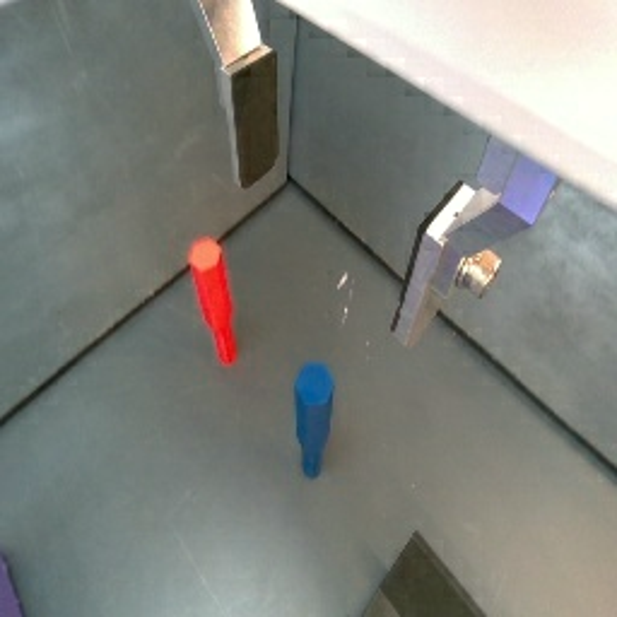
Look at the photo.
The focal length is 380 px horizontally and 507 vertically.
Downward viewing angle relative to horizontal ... 53 degrees
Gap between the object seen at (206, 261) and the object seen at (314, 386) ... 8 cm
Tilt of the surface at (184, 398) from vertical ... 90 degrees
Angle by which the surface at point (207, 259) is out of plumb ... 87 degrees
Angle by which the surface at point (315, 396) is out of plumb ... 87 degrees
